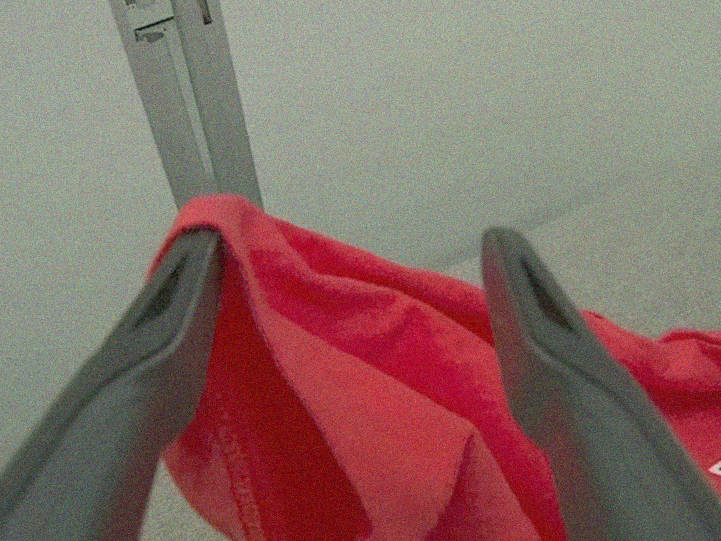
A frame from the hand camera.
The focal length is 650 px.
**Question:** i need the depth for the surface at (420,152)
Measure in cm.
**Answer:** 65

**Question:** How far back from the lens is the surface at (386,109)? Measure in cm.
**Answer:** 60

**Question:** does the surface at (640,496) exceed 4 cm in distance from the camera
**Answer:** Yes

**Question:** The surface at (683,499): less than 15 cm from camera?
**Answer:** Yes

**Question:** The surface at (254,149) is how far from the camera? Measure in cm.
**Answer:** 56

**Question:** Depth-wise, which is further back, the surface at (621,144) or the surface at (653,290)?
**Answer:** surface at (621,144)

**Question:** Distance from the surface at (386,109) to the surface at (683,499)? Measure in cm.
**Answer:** 57

